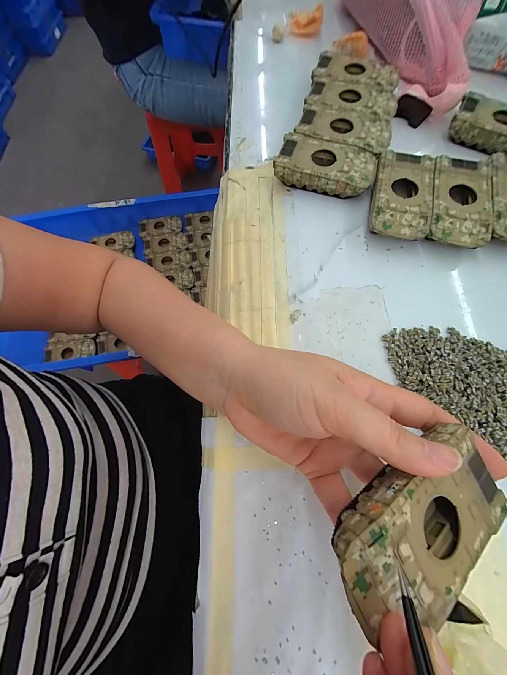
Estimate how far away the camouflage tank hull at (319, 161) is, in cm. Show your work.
Edge pixels: (276, 156), (373, 180)
Physical size ≈ 10.4 cm
Apparent size = √((373 − 276)² + (180 − 156)²) = 100 px
Focal length ≈ 260 px
Depth = focal length × physical size ÷ apparent size = 260 × 10.4 ÷ 100 = 27.0 cm
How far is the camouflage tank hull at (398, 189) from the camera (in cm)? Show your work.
Edge pixels: (409, 153), (396, 238)
Physical size ≈ 8.4 cm
Apparent size = √((409 − 396)² + (238 − 153)²) = 86 px
Depth = focal length × physical size ÷ apparent size = 260 × 8.4 ÷ 86 = 25.4 cm
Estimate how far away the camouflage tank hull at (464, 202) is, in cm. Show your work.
Edge pixels: (460, 158), (460, 247)
Physical size ≈ 8.4 cm
Apparent size = 247 − 158 = 89 px
Depth = focal length × physical size ÷ apparent size = 260 × 8.4 ÷ 89 = 24.5 cm
